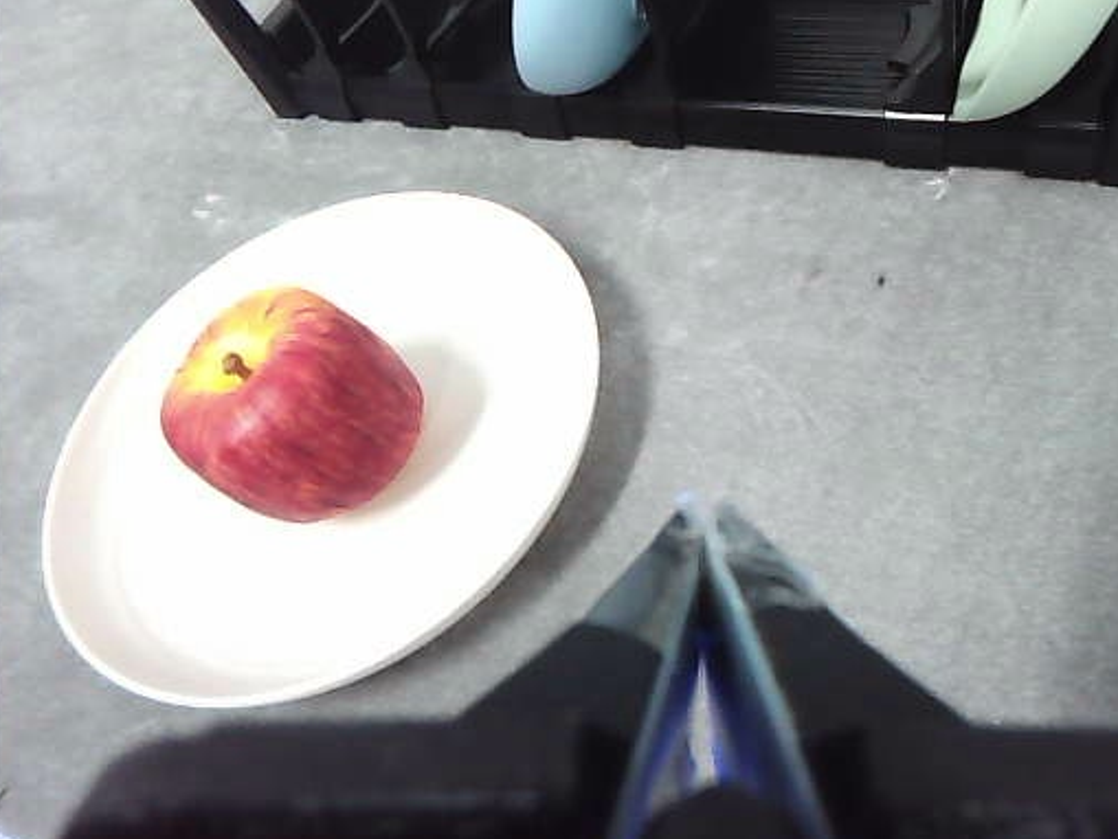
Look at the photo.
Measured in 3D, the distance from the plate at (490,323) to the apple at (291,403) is 9.1cm.
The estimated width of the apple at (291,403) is 7.5cm.
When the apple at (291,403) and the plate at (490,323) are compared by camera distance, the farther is the plate.
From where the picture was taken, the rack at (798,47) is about 42.5cm away.
